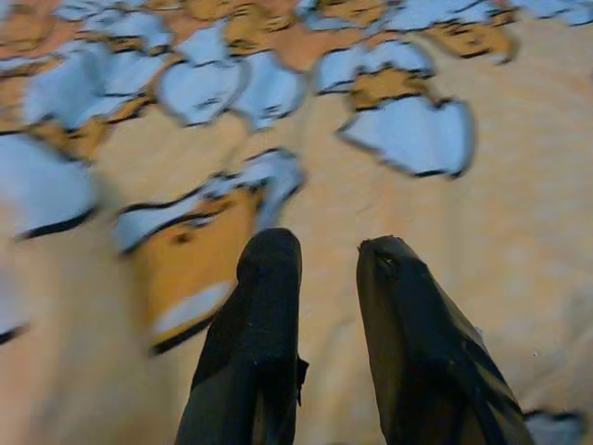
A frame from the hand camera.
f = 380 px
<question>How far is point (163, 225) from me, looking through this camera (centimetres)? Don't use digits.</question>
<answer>Twenty-seven centimetres.</answer>
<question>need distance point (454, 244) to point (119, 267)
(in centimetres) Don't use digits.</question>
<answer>Twenty-two centimetres.</answer>
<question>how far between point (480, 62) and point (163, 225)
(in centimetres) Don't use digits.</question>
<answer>Thirty-eight centimetres.</answer>
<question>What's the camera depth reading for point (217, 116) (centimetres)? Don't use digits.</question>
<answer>Thirty-eight centimetres.</answer>
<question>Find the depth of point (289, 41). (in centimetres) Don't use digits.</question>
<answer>Forty-nine centimetres.</answer>
